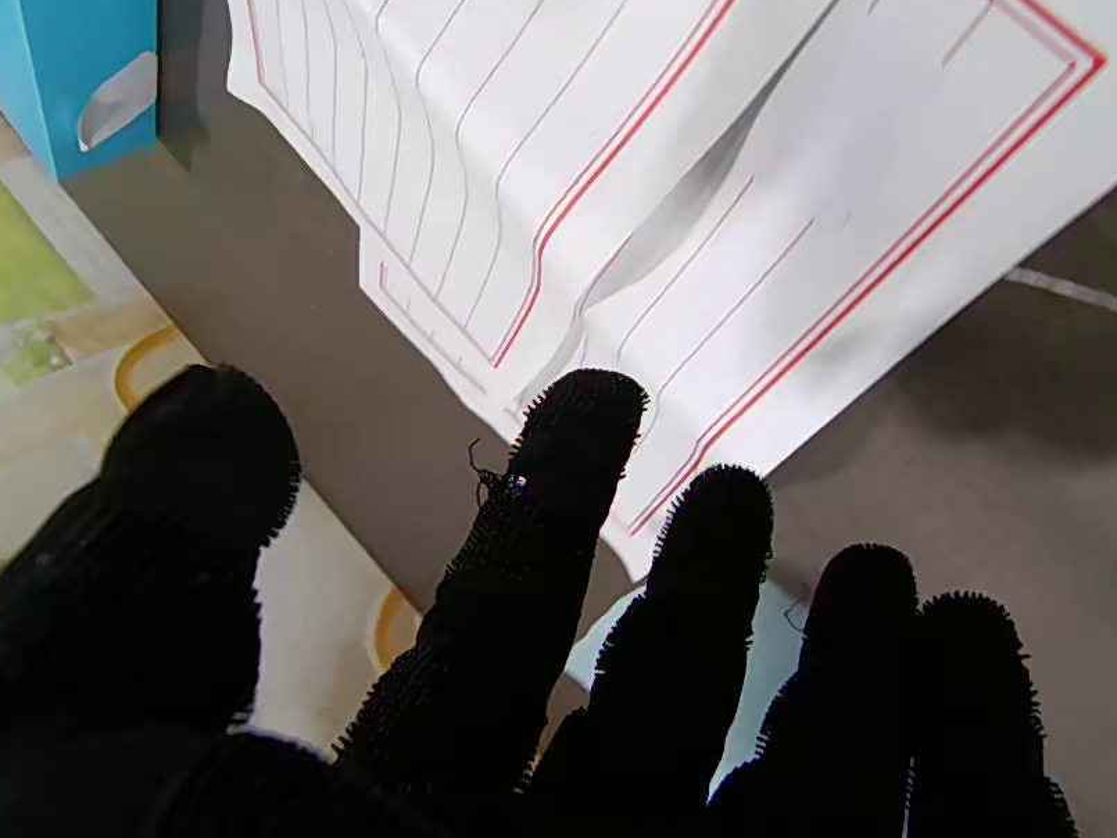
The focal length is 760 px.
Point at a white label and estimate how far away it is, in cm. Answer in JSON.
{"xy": [117, 99], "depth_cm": 35.9}
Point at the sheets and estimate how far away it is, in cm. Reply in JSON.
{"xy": [670, 115], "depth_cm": 17.4}
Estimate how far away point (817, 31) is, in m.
0.142
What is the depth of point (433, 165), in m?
0.244
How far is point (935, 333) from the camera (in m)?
0.160
